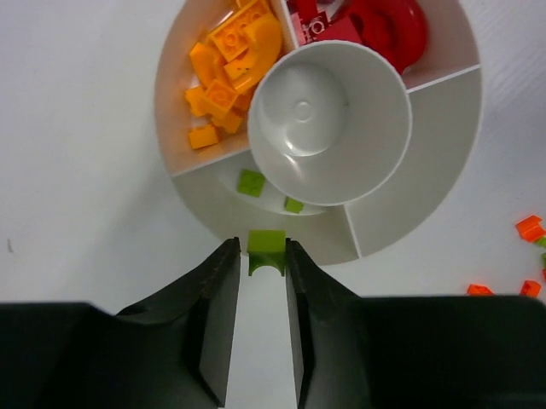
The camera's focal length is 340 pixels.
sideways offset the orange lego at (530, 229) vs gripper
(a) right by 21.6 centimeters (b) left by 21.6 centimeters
a
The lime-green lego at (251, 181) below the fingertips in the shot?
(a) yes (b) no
b
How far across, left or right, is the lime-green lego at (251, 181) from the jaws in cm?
Left by 0.9 centimeters
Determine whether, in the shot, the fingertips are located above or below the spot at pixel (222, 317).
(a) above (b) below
a
